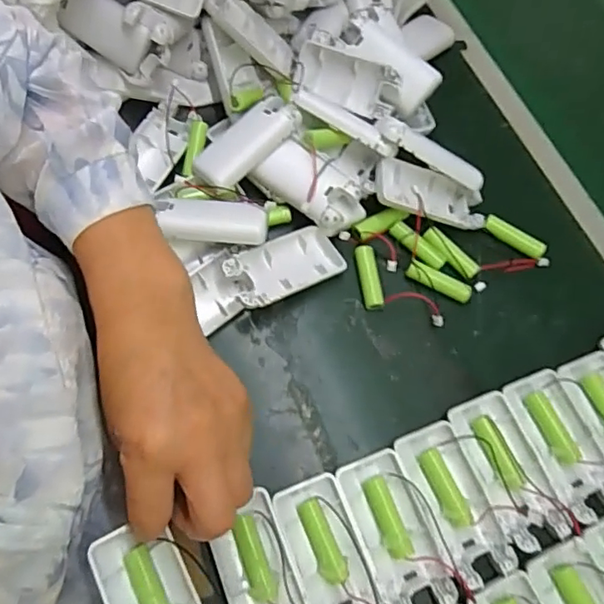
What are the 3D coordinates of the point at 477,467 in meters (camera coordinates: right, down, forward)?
(0.116, 0.109, 0.390)

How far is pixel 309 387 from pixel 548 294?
208 mm

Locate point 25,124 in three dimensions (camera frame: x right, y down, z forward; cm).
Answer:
(-16.8, -10.8, 30.3)

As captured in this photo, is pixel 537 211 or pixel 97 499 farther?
pixel 537 211

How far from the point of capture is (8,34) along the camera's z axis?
0.915 feet

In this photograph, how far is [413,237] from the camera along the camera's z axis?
0.45 m

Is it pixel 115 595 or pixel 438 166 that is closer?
pixel 115 595

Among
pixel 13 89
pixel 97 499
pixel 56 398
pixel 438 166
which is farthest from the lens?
pixel 438 166

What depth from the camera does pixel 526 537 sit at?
379 mm

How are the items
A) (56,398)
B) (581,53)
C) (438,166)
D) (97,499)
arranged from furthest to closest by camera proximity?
(581,53) → (438,166) → (97,499) → (56,398)

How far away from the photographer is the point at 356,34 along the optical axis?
45.4 cm

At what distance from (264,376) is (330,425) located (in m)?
0.06

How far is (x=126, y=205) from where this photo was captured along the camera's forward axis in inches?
12.51

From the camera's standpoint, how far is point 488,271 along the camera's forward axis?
45.0 cm

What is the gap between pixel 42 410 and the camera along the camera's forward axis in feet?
0.81

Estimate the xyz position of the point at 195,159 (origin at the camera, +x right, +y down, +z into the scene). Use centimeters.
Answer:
(-8.8, -11.7, 42.2)

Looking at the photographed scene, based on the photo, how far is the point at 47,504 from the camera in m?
0.23

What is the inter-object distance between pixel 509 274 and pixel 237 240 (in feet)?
0.73

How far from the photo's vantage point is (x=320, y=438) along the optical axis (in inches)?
15.61

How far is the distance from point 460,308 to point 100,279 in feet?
0.91

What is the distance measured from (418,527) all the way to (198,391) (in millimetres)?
183

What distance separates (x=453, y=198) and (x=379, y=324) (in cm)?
13.1

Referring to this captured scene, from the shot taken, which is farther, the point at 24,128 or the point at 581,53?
the point at 581,53
